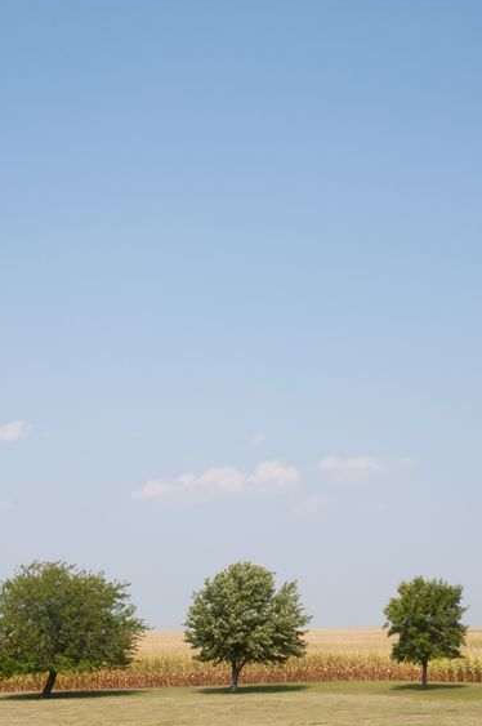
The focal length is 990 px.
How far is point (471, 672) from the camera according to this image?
69353 mm

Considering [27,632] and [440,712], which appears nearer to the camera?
[440,712]

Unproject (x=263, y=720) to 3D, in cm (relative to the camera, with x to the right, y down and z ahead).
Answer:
(96, 1525, 4186)

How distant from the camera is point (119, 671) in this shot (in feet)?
239

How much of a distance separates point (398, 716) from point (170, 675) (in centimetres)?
3466

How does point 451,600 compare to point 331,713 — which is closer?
point 331,713

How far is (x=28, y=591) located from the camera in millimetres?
62431

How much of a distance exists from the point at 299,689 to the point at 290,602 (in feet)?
18.6

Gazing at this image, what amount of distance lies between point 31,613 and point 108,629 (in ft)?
16.4

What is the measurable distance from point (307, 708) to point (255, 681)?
90.0 feet

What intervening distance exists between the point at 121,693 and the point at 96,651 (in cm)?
566

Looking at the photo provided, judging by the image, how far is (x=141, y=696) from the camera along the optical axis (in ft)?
195

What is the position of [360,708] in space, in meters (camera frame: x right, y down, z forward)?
(5.62, 16.30, 46.32)

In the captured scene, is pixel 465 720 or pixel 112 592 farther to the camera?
pixel 112 592

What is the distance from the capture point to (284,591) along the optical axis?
6689cm

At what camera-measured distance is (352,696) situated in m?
54.6

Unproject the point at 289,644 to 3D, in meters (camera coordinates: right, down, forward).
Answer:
(3.20, 18.65, 65.15)

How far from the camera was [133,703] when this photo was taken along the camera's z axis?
2115 inches

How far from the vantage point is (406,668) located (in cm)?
7346

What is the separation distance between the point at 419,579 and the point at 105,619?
2081 centimetres

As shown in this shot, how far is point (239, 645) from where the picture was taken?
6435 cm
